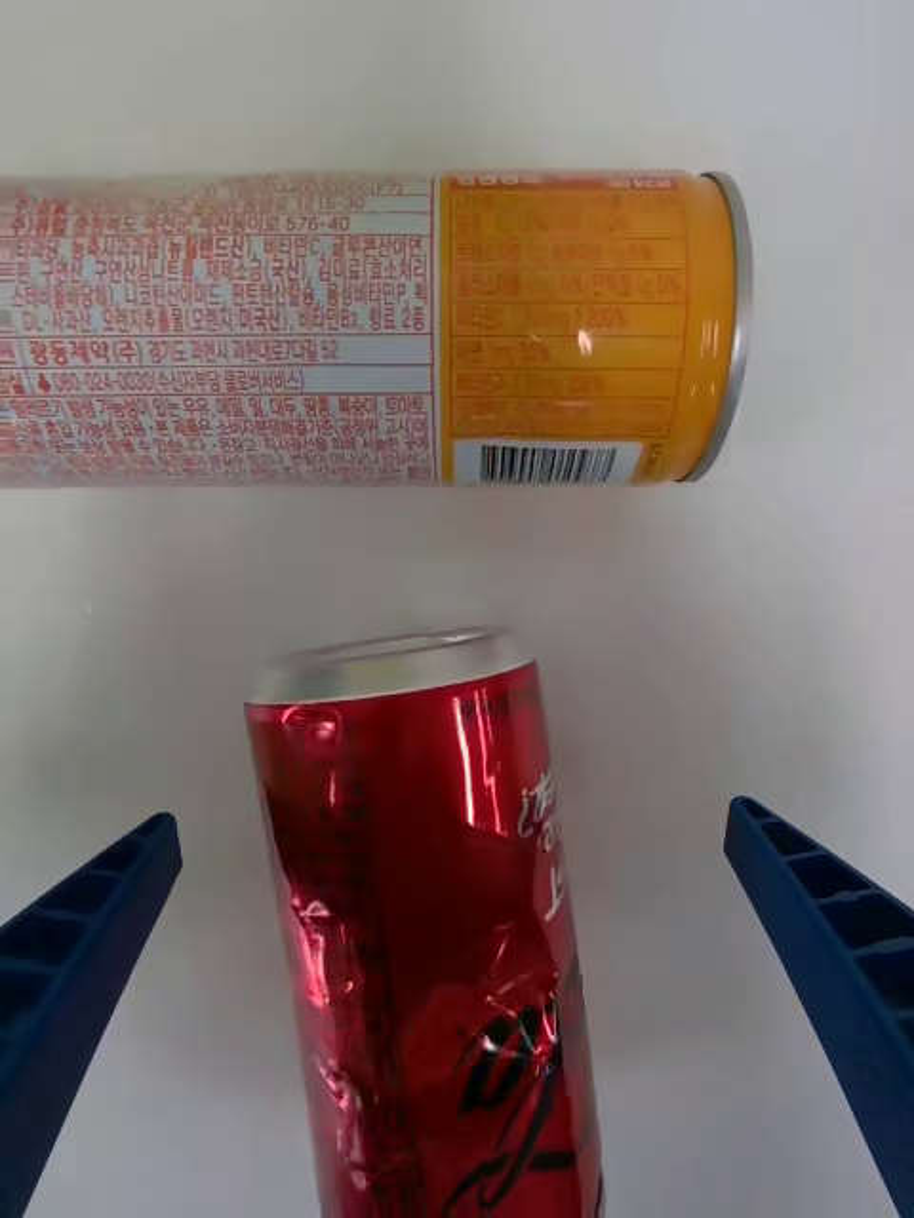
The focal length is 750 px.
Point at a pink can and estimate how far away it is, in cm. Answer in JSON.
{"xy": [360, 328], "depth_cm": 10.8}
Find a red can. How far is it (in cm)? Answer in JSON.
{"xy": [431, 914], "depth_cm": 11.3}
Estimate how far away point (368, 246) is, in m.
0.11
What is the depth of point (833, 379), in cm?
16.1
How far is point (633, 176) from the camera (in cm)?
11.4
